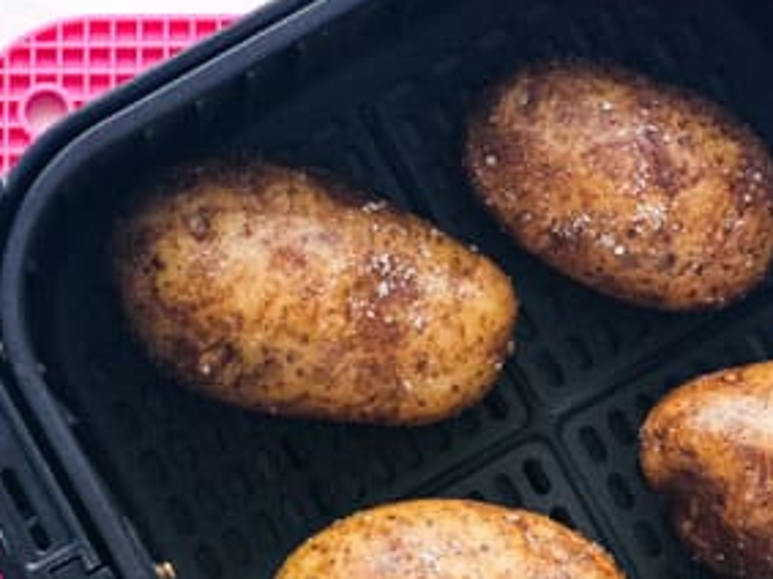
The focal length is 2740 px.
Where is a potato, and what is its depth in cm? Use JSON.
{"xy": [307, 296], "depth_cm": 71.4}
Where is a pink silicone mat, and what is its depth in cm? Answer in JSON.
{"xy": [146, 42], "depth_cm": 75.7}
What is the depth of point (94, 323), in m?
0.75
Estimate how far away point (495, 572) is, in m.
0.70
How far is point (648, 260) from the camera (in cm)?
73.3
